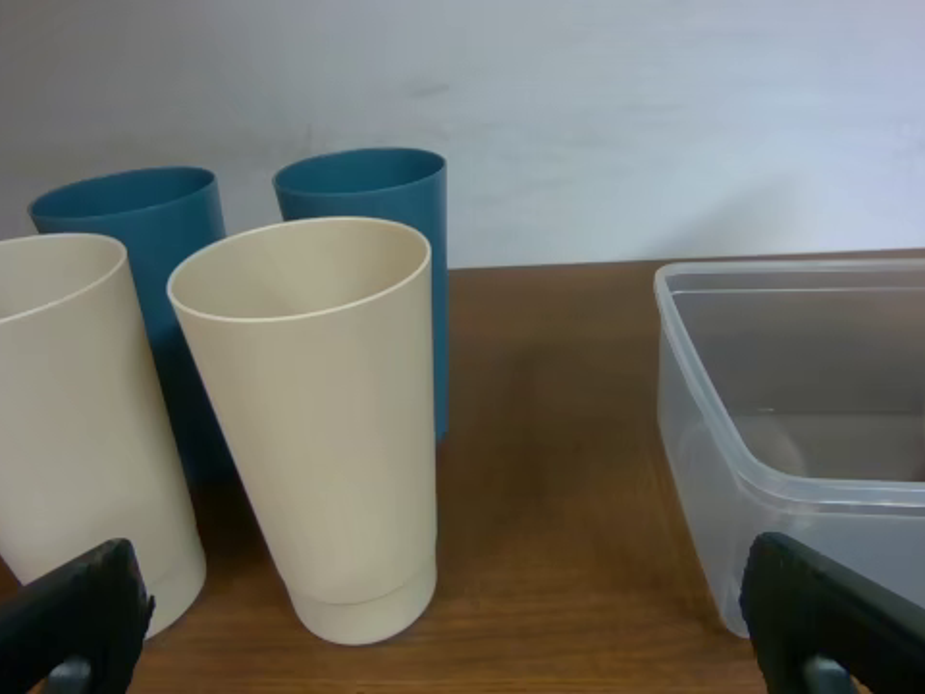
I need to move sideways to line up with the blue cup at (386, 193), and the move is 1 inch left.
The container at (798, 338) is located 13 inches from the end effector's fingertips.
For the jaws to point directly at the blue cup at (386, 193), the camera frame direction is up.
Measured along the approach axis, the fingertips are short of the blue cup at (386, 193) by 9 inches.
